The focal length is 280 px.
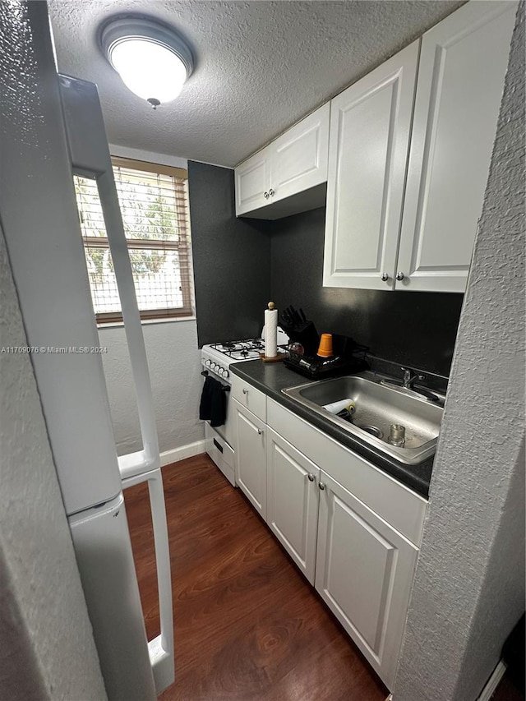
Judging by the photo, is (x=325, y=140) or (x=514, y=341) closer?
(x=514, y=341)

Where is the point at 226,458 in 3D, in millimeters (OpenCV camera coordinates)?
(-268, 796, 2084)

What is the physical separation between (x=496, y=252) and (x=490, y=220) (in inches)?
2.3

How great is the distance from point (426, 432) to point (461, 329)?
88 centimetres

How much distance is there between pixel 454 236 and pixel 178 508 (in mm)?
2096

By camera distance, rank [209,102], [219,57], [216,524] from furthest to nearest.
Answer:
[216,524], [209,102], [219,57]

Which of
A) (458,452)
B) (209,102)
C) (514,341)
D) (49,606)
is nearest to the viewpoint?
(49,606)

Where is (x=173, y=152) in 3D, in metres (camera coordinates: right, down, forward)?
(-0.58, -1.29, 1.86)

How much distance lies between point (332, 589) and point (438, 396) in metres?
0.94

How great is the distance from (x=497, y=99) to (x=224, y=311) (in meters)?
1.83

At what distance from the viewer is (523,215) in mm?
467

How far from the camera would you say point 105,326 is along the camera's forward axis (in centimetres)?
189

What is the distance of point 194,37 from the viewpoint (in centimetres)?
97

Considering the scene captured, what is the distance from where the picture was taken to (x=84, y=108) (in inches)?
17.7

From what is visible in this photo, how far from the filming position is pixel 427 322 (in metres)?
1.38

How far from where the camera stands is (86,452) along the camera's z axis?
48cm

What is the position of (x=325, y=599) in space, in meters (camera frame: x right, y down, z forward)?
(0.27, 1.09, 1.24)

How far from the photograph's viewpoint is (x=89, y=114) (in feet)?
1.50

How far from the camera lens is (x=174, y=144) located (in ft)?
5.70

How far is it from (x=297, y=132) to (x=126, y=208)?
3.75 ft

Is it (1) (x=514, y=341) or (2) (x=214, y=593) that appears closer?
(1) (x=514, y=341)

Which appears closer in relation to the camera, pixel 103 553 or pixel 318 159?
pixel 103 553

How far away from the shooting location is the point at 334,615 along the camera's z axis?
1278 millimetres
